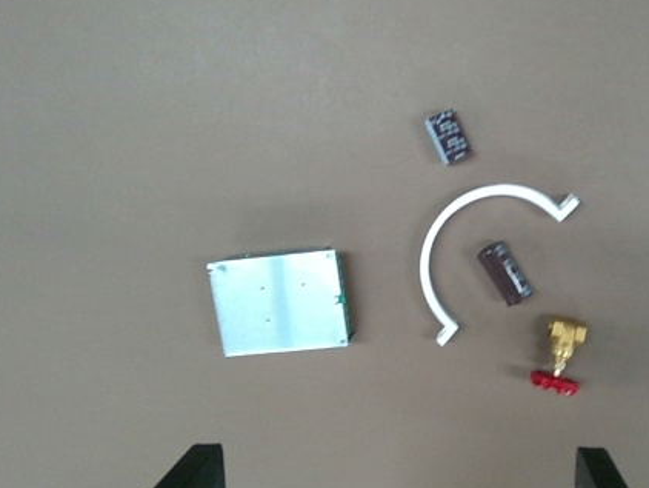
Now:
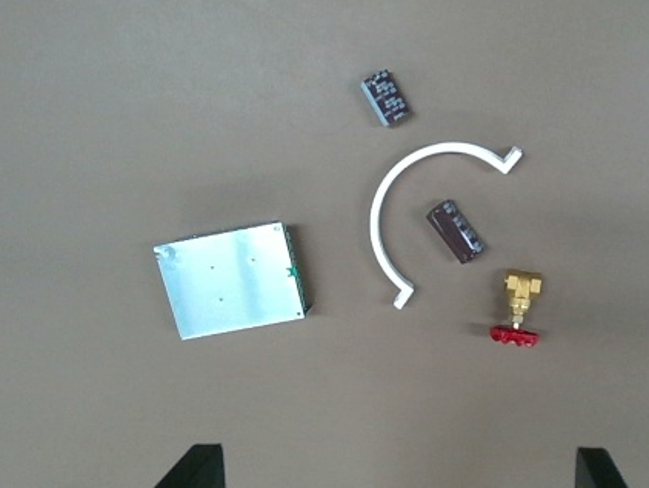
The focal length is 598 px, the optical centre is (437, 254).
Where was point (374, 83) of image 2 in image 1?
[438, 122]
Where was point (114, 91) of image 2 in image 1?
[184, 109]
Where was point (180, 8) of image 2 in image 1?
[256, 34]
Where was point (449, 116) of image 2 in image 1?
[509, 159]
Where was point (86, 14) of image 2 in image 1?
[166, 34]
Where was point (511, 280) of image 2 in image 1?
[556, 327]
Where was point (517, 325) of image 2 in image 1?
[558, 372]
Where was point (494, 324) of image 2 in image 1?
[535, 368]
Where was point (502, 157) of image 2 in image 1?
[557, 204]
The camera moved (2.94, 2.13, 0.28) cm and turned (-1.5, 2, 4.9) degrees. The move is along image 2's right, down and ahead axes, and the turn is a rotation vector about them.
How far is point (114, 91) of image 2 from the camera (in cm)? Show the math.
In image 1: (184, 109)
Lens distortion: small
With the camera's turn undone = (184, 109) rotated by (1.5, -2, -4.9) degrees = (145, 113)
Shift in x = 145 - 114 = 31 px
Pixels from centre = 145 - 437 = -292 px
Depth = (focal length * move right - pixels from centre * move ahead) / shift = (598 * 2.94 - (-292) * 0.28) / 31 = (1758.12 - (-81.76)) / 31 = 1839.88 / 31 = 59.4 cm
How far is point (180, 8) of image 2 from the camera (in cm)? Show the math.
In image 1: (256, 34)
Lens distortion: small
With the camera's turn undone = (256, 34) rotated by (1.5, -2, -4.9) degrees = (212, 31)
Shift in x = 212 - 180 = 32 px
Pixels from centre = 212 - 437 = -225 px
Depth = (focal length * move right - pixels from centre * move ahead) / shift = (598 * 2.94 - (-225) * 0.28) / 32 = (1758.12 - (-63)) / 32 = 1821.12 / 32 = 56.9 cm
